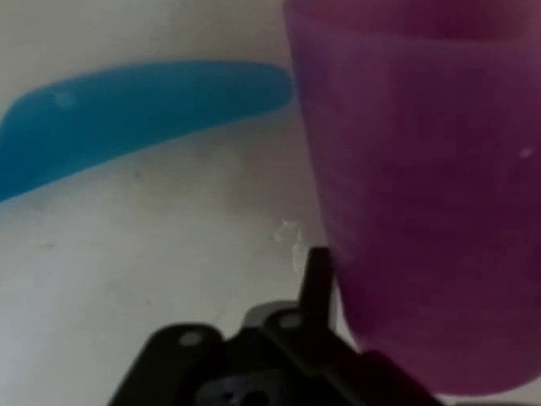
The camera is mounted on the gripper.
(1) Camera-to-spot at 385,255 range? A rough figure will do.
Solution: roughly 0.11m
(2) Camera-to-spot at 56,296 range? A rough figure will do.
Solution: roughly 0.18m
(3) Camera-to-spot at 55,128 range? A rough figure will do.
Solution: roughly 0.16m
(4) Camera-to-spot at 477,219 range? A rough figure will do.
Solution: roughly 0.10m
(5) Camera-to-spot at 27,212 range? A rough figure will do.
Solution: roughly 0.17m
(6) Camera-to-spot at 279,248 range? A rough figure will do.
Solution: roughly 0.18m
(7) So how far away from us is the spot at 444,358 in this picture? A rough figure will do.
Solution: roughly 0.12m
